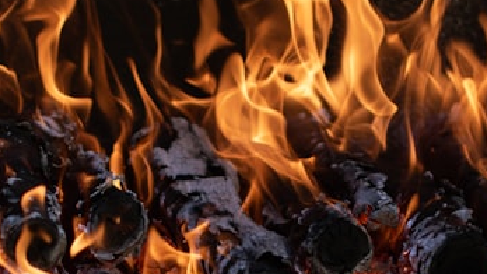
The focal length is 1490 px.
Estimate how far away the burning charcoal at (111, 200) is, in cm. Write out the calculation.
Opposite edges: (89, 150), (122, 260)
True size ≈ 19.2 cm
Size in the image = √((122 − 89)² + (260 − 150)²) = 115 px
Distance from the camera = focal length × true size / size in the image = 1490 × 19.2 / 115 = 248.8 cm
